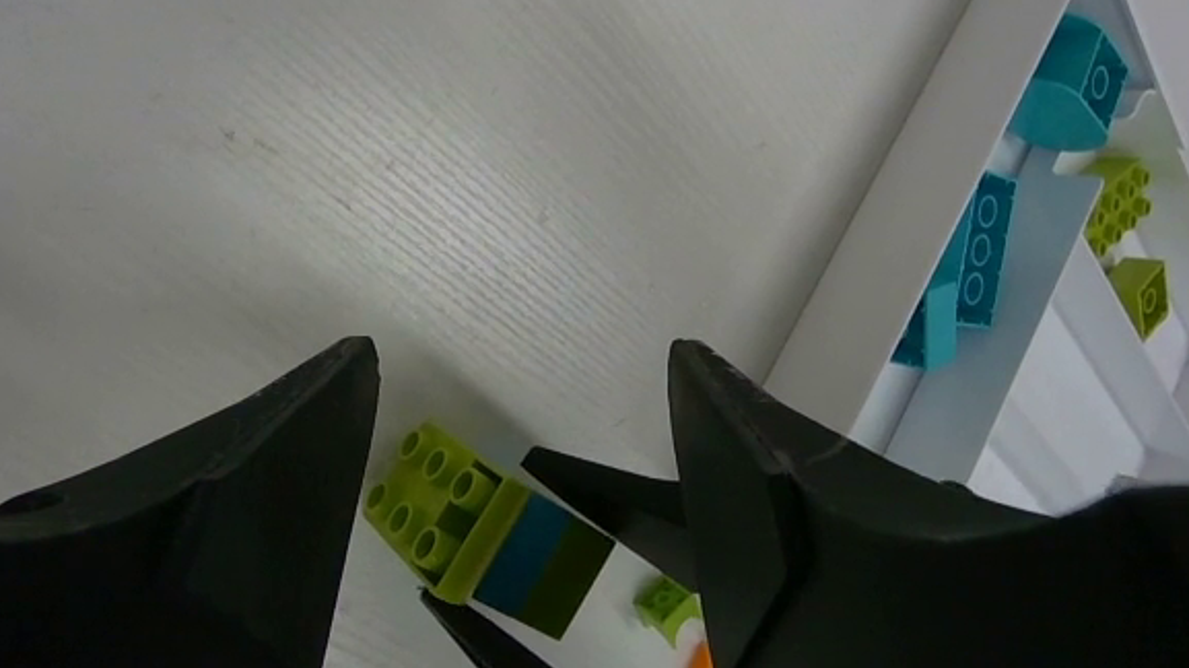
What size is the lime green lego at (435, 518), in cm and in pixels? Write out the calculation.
True span ≈ 3.0 cm
Edge pixels: (406, 561), (478, 459)
Span in the image = sqrt((478 - 406)^2 + (561 - 459)^2) = 125 px
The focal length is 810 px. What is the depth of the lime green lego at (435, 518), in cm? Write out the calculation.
Depth = focal length * true span / span in the image = 810 * 3.0 / 125 = 19.4 cm
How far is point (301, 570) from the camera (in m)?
0.10
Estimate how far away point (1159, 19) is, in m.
0.44
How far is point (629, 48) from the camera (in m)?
0.25
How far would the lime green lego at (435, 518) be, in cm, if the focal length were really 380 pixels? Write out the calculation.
Depth = focal length * true span / span in the image = 380 * 3.0 / 125 = 9.1 cm
